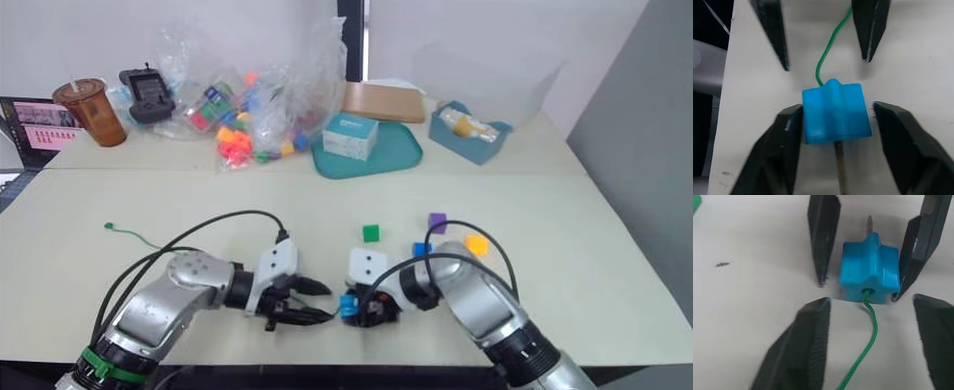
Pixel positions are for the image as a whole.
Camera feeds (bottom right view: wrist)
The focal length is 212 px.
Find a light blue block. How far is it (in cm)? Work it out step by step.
Position in the image: (869, 274)
Opposite edges: (840, 265), (899, 270)
Size in pixels = √((899 − 840)² + (270 − 265)²) = 59 px
Actual size ≈ 3.2 cm
Distance = focal length × actual size / size in pixels = 212 × 3.2 / 59 = 11.5 cm
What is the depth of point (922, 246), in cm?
10.8
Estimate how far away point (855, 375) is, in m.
0.10
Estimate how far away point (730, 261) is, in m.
0.13
